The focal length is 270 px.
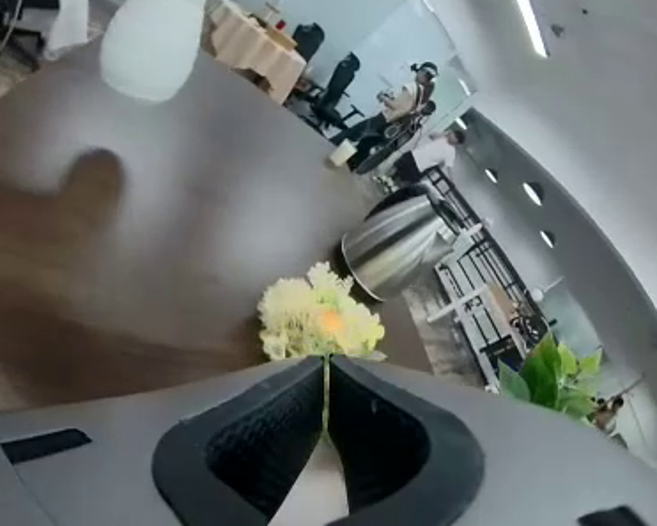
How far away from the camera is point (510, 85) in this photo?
10.353 ft

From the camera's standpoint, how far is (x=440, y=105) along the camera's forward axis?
3.572m

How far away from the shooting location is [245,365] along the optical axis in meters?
0.240

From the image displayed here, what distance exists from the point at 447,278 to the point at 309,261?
3.805 m

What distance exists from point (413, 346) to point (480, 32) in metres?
4.374

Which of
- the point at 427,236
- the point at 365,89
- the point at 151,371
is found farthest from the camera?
the point at 365,89

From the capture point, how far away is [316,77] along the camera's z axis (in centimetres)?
285.0

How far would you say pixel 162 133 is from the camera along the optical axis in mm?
301

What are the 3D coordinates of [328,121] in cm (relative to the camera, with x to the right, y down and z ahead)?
(0.3, -171.3, 297.3)

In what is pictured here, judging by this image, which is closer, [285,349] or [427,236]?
[285,349]

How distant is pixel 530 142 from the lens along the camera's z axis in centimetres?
287.3

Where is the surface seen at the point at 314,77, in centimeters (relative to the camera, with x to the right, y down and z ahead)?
(-17.4, -229.2, 284.6)

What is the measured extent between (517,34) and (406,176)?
278.6cm

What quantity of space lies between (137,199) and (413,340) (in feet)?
1.622

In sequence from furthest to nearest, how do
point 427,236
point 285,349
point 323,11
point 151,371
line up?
point 323,11, point 427,236, point 285,349, point 151,371

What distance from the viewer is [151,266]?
8.51 inches

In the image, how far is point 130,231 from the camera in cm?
21.4

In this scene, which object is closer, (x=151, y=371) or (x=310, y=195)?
(x=151, y=371)

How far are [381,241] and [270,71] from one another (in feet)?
7.050

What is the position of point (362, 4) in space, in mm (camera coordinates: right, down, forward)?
(398, -2917, 2225)

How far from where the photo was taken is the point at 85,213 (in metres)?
0.185

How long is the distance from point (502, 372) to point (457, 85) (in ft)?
14.590

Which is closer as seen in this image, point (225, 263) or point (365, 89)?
point (225, 263)
